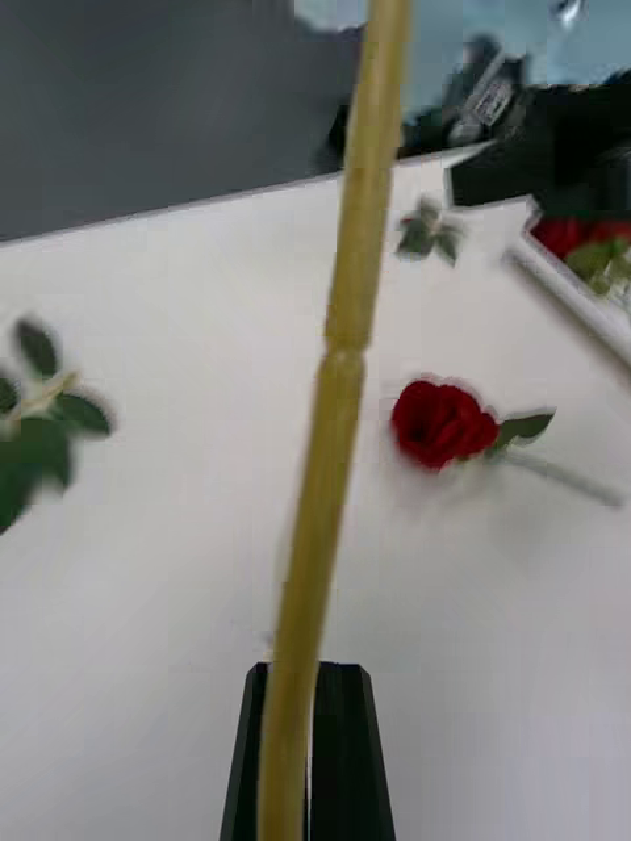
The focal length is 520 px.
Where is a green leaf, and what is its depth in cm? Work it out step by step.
Pixel: (36, 346)
Edge pixels: (25, 355), (49, 339)
Size in pixels = √((49 - 25)² + (355 - 339)²) = 29 px
Real size ≈ 1.9 cm
Depth = focal length · real size / size in pixels = 520 · 1.9 / 29 = 34.1 cm
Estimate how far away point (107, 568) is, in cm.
32.0
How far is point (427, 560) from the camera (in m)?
0.423
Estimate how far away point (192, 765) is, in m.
0.285
